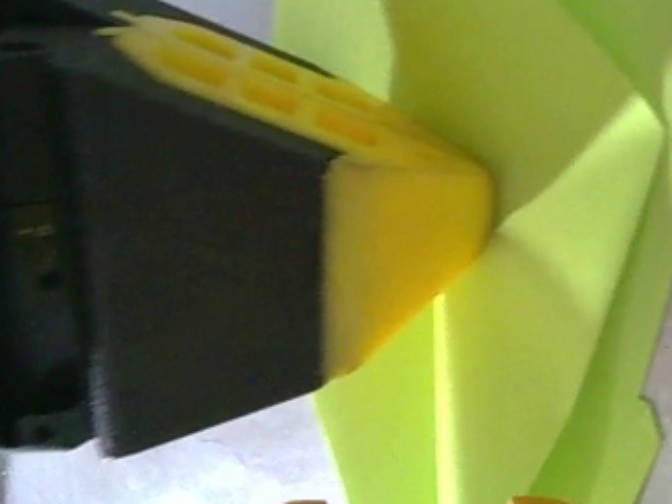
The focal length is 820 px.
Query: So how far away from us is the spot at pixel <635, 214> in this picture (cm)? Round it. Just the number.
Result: 12
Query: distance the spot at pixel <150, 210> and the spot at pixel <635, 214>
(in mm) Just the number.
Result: 69
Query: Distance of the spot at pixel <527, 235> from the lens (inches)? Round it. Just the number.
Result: 5
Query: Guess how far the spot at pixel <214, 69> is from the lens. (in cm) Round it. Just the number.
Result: 12
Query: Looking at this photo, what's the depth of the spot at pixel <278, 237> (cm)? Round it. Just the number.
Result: 11
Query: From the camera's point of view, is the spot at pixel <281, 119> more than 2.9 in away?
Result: yes
